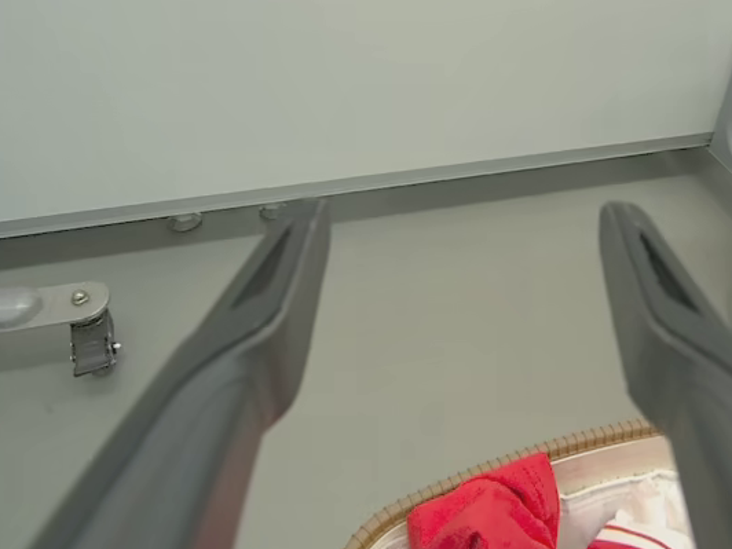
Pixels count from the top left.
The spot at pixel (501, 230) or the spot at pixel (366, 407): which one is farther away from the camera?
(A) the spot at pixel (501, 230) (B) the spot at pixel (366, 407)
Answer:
A
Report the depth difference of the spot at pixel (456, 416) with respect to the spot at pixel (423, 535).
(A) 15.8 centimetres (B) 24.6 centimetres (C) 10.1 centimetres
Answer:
B
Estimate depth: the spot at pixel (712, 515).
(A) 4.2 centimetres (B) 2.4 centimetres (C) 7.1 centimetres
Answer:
C
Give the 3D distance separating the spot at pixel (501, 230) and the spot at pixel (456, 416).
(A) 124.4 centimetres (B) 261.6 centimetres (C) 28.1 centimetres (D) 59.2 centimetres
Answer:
C
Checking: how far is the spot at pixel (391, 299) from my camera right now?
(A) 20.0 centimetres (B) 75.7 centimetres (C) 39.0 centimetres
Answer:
B
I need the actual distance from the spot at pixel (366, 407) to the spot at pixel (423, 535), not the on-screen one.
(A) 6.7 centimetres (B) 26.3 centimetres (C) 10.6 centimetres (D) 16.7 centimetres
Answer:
B
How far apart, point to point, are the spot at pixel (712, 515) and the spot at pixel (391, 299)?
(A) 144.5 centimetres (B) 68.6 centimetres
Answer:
B
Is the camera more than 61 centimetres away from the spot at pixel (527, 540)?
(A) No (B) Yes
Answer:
A
